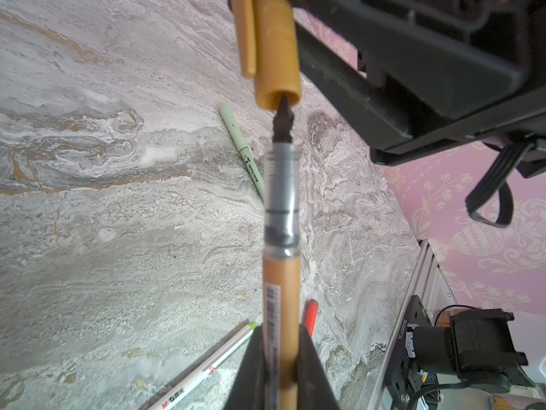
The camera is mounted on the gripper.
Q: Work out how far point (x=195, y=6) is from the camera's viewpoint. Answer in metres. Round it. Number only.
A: 0.33
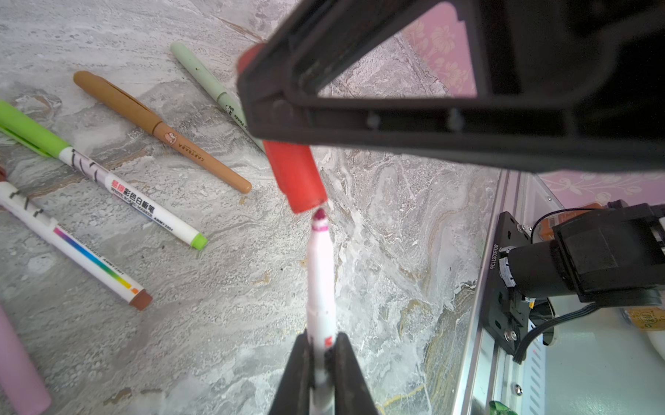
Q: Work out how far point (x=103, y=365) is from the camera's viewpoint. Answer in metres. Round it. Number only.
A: 0.13
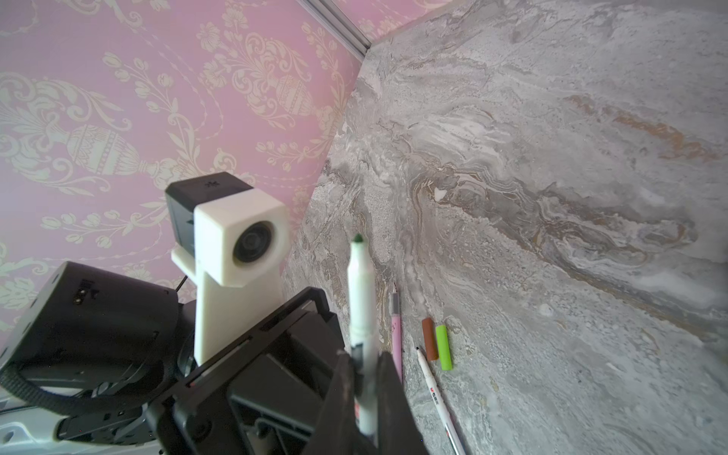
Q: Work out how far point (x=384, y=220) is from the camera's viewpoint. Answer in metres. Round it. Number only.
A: 0.42
